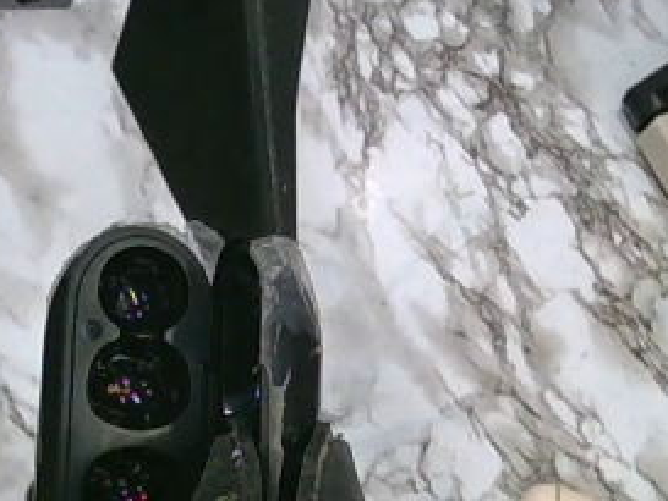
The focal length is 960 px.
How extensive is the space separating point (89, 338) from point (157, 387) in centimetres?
1.3

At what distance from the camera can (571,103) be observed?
57.7 cm

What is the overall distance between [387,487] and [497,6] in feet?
1.021

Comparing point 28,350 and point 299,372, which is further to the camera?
point 28,350

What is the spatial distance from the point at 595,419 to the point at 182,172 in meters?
0.354

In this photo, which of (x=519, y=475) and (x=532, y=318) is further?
(x=532, y=318)

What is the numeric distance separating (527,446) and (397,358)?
0.257ft

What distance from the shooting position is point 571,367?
0.498 metres

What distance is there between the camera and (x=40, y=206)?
1.629ft

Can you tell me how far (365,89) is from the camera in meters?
0.560

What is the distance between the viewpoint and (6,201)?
1.625 feet

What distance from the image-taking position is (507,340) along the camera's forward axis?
0.501 metres

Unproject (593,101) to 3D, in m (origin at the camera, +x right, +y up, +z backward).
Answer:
(0.154, 0.088, -0.580)

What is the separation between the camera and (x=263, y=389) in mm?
139

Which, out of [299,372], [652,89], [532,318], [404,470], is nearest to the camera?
[299,372]

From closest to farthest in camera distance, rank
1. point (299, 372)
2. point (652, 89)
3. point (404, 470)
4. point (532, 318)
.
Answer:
point (299, 372)
point (404, 470)
point (532, 318)
point (652, 89)

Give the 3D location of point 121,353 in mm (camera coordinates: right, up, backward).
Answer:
(-33, -16, -150)

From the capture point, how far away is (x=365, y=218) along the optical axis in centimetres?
52.1

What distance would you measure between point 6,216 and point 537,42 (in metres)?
0.327

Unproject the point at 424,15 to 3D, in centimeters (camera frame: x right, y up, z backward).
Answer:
(5.4, 14.0, -59.1)

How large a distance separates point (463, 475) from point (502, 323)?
0.282 ft

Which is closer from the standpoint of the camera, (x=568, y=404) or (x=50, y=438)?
(x=50, y=438)

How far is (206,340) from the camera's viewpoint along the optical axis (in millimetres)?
155
